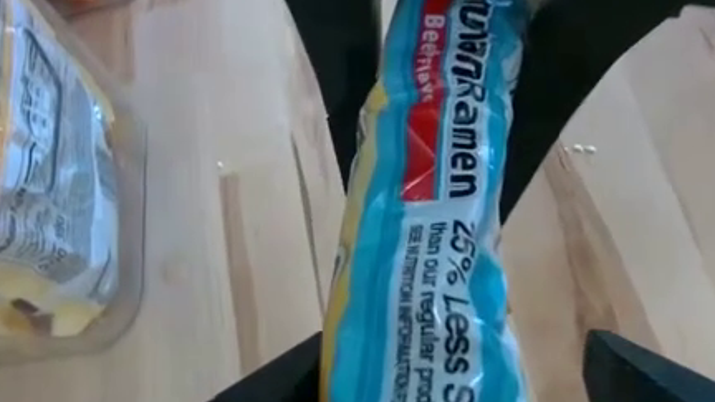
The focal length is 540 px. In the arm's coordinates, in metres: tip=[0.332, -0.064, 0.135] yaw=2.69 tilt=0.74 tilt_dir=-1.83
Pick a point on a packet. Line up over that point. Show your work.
Packet: at (421, 378)
Going straight down, the gripper lands at: (476, 364)
Gap right in the image: about -0.005 m
Gap up in the image: about -0.009 m
Image right, in the arm's axes = (cos(yaw), sin(yaw)) = (cos(2.69), sin(2.69)) = (-0.900, 0.436)
Image up, in the arm's axes = (-sin(yaw), cos(yaw)) = (-0.436, -0.900)
Move = gap right * image right + gap up * image up = -0.005 * (-0.900, 0.436) + (-0.009) * (-0.436, -0.900) = (0.008, 0.006) m
Goal = tip + move = (0.332, -0.064) + (0.008, 0.006) = (0.340, -0.058) m
Length of the move = sqrt(0.008^2 + 0.006^2) = 0.010 m
Lined up already (within 0.02 m)? 0.010 < 0.02, so yes
